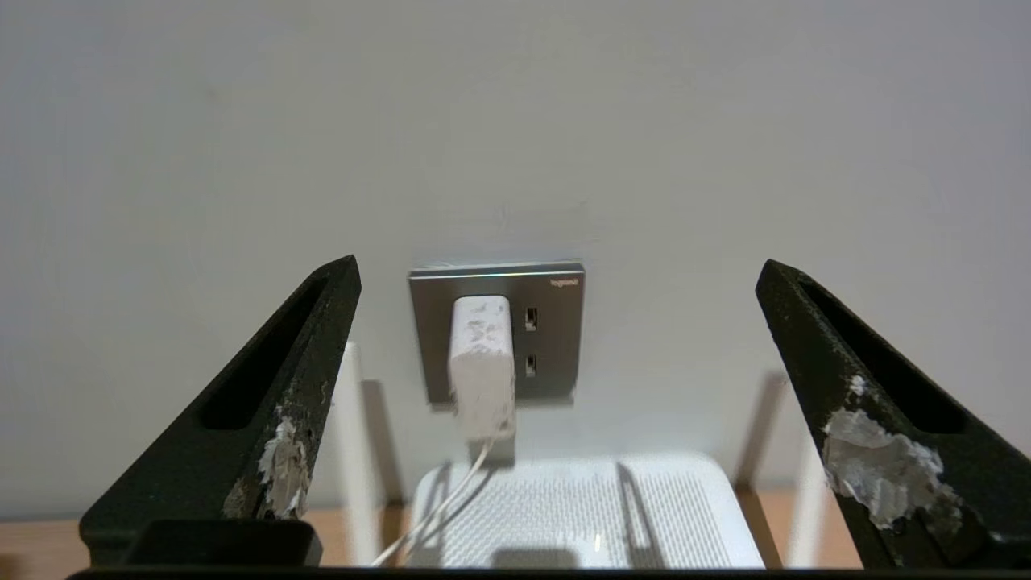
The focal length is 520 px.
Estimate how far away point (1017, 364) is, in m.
0.35
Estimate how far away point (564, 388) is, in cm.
31.1
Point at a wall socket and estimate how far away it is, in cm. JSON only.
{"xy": [542, 287], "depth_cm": 26.4}
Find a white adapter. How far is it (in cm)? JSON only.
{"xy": [481, 359], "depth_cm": 24.6}
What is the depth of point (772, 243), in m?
0.28
